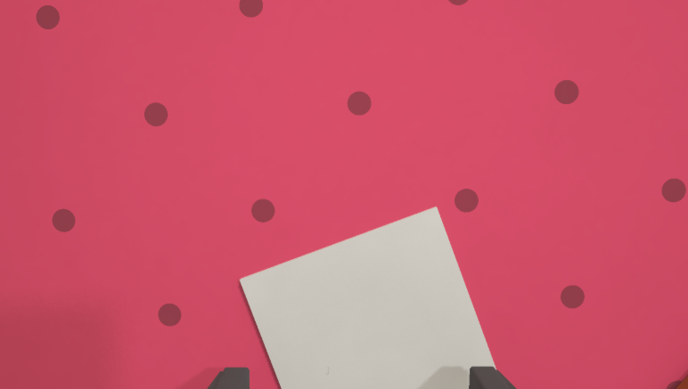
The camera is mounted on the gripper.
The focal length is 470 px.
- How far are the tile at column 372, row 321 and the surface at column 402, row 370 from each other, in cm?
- Approximately 2.1 cm.
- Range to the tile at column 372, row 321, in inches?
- Looks like 6.5 in.
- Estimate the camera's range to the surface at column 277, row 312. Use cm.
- 16.6 cm.
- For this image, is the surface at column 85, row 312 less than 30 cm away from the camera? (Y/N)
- Y
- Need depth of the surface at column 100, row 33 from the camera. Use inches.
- It's roughly 6.5 in from the lens.
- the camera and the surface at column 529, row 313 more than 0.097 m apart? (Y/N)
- Y
